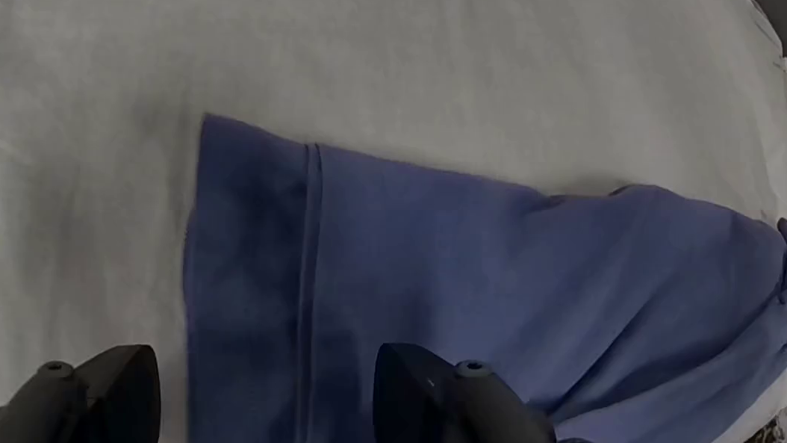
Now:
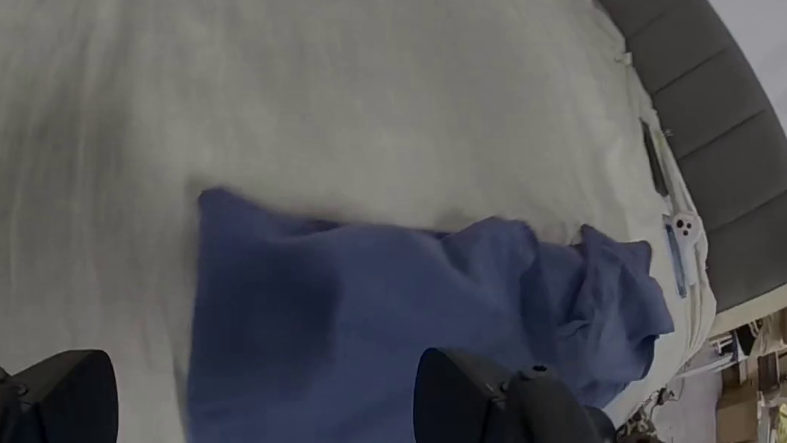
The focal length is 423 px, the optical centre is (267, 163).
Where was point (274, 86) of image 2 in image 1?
[572, 64]
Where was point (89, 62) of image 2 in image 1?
[448, 26]
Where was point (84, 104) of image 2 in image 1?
[456, 62]
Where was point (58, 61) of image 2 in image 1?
[424, 21]
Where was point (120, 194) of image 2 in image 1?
[499, 142]
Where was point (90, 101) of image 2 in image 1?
[460, 60]
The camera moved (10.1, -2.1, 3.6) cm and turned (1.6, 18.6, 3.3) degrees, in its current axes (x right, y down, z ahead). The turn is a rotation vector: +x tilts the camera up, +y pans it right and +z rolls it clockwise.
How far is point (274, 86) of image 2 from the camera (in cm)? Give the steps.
Same point in image 1: (572, 64)
Lens distortion: too large to triangulate
Estimated depth ≈ 22.2 cm
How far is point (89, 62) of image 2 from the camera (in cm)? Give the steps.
Same point in image 1: (448, 26)
Lens distortion: too large to triangulate
Estimated depth ≈ 17.7 cm
